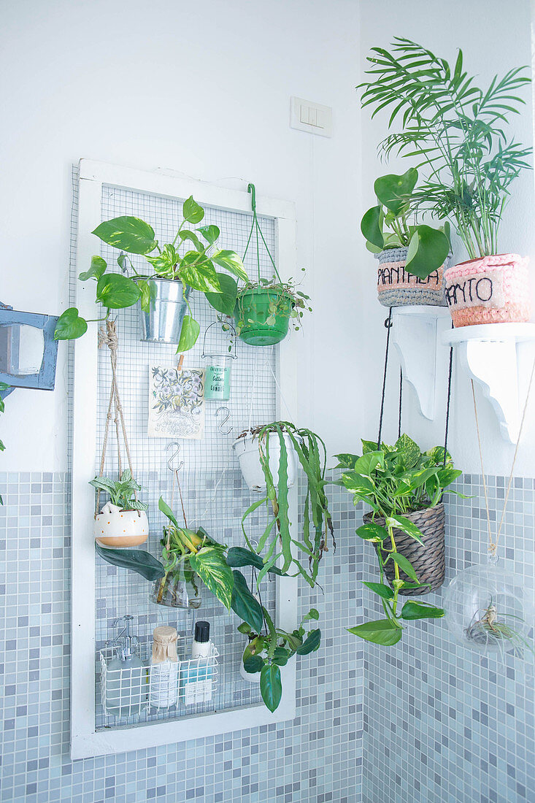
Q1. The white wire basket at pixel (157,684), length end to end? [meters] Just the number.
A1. 0.26

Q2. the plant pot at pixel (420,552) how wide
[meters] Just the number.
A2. 0.18

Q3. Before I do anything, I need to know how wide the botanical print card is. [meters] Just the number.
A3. 0.13

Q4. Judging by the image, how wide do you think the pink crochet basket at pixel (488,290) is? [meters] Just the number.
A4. 0.16

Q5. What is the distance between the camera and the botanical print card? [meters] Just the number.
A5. 1.81

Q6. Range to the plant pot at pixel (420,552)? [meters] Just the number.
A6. 1.59

